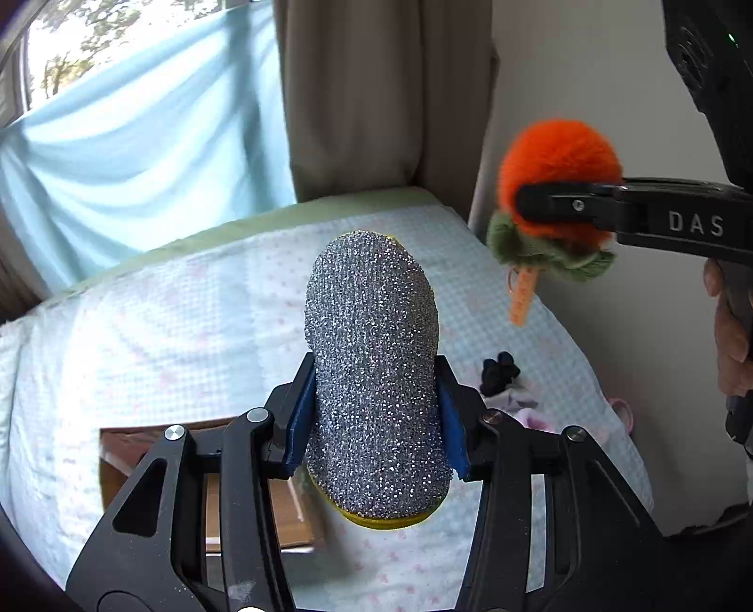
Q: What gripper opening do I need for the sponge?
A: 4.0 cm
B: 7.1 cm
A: A
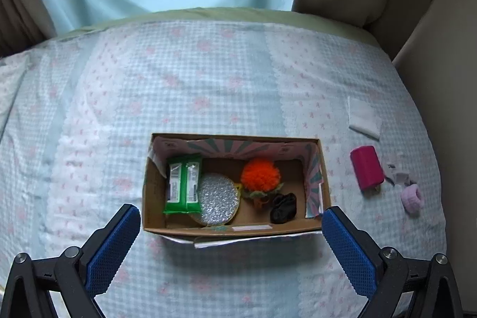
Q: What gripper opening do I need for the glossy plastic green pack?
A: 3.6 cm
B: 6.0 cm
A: B
